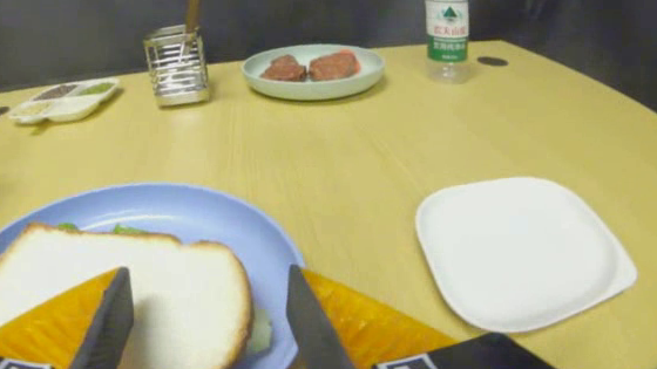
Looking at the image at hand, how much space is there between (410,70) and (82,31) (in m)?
0.73

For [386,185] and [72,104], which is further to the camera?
[72,104]

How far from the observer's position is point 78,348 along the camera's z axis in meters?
0.08

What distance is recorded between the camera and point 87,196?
0.840 feet

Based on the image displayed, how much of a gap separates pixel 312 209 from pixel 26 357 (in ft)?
0.79

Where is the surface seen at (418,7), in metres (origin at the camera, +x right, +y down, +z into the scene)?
(0.237, -0.452, 0.799)

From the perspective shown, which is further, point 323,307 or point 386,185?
point 386,185

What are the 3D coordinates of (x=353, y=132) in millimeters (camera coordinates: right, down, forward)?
(28, -62, 412)

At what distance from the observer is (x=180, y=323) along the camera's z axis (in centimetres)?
15.4

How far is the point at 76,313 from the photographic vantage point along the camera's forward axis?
0.10 m

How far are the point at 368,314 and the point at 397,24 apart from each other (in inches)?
33.46

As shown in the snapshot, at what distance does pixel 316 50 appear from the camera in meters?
0.63

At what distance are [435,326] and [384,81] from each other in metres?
0.43

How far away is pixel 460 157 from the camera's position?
1.180 ft

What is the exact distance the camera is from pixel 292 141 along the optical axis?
398 mm

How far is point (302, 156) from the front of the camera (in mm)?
370

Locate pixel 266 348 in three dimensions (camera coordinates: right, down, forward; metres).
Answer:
(-0.024, 0.094, 0.173)

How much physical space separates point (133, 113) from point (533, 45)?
3.211 ft

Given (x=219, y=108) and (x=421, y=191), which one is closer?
(x=421, y=191)

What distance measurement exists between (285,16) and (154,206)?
67.0 cm

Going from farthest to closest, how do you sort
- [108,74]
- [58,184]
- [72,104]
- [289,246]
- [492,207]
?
[108,74], [72,104], [58,184], [492,207], [289,246]

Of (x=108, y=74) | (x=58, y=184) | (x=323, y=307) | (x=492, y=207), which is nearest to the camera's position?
(x=323, y=307)

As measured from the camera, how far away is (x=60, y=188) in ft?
1.03
